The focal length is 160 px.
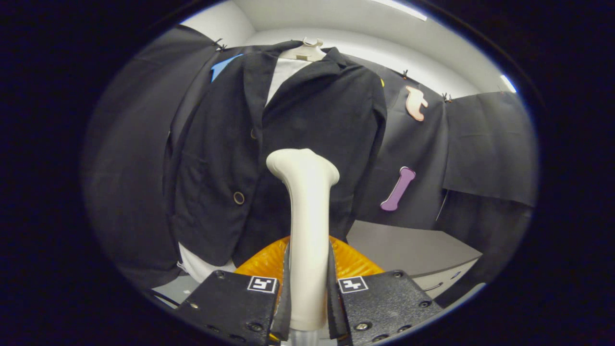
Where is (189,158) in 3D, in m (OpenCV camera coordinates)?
(-0.238, -0.037, 0.227)

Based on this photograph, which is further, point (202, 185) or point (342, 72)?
point (342, 72)

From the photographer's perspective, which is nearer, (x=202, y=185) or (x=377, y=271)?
(x=377, y=271)

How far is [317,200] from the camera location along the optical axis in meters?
0.131

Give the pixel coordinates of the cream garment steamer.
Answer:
(306, 226)

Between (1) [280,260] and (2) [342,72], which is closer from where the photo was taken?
(1) [280,260]

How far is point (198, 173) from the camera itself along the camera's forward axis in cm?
22.8

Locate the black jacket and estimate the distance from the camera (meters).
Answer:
(289, 144), 0.244 meters

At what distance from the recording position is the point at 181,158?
8.90 inches

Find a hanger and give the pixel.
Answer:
(310, 47)

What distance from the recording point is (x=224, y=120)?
236 mm

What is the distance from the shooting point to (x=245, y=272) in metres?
0.071

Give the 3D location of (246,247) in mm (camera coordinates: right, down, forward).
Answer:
(-117, 148, 230)

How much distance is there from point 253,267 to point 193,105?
3.431 ft

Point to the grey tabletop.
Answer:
(408, 247)

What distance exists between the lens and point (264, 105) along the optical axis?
23.9cm

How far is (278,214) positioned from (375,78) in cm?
40.8

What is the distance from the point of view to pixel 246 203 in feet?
0.759

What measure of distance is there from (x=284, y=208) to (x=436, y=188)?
955 mm

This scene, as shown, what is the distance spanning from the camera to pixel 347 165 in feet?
0.818

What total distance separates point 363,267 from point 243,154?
0.790 feet
